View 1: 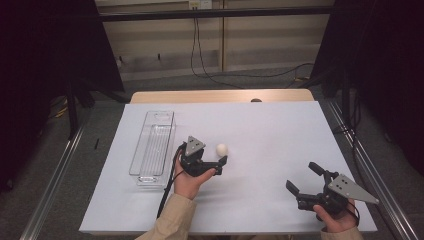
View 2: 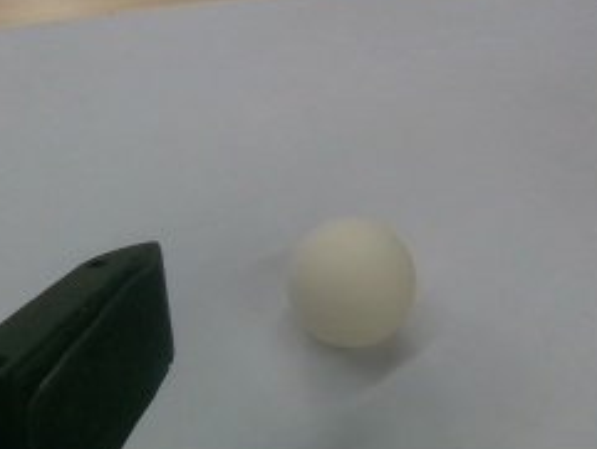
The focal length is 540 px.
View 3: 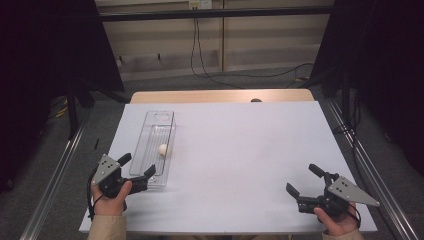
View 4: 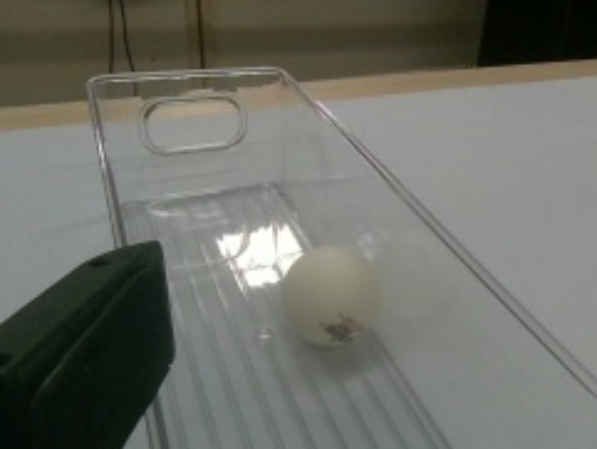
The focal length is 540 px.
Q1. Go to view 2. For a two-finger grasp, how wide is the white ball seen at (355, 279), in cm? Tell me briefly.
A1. Somewhere near 3.8 centimeters.

